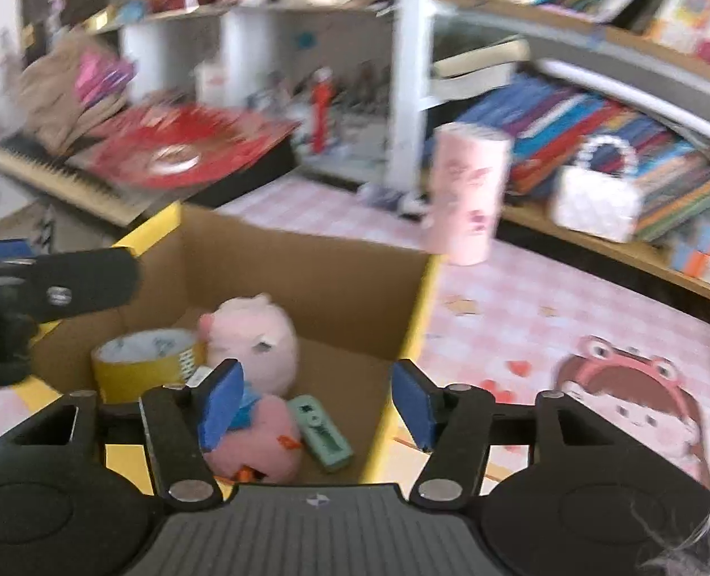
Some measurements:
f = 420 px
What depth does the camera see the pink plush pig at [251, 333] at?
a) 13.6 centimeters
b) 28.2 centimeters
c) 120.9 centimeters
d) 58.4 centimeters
b
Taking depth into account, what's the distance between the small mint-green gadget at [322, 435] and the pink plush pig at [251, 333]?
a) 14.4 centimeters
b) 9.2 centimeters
b
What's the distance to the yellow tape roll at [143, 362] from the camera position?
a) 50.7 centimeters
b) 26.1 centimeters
b
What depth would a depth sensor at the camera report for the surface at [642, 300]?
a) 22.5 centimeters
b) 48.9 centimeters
b
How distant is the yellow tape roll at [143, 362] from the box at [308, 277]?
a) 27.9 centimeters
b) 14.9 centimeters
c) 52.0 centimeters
b
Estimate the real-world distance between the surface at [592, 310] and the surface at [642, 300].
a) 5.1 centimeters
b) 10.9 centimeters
b
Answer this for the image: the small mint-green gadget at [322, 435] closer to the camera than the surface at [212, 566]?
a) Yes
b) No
b
